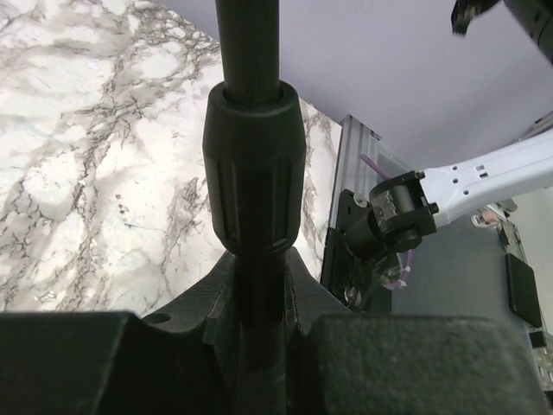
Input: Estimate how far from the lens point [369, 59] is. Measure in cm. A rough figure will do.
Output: 60
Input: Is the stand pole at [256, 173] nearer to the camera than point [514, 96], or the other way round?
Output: stand pole at [256, 173]
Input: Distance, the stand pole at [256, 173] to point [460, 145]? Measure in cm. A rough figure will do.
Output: 75
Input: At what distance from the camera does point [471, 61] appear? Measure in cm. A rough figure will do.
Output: 57
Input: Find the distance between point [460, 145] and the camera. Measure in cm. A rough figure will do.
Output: 70
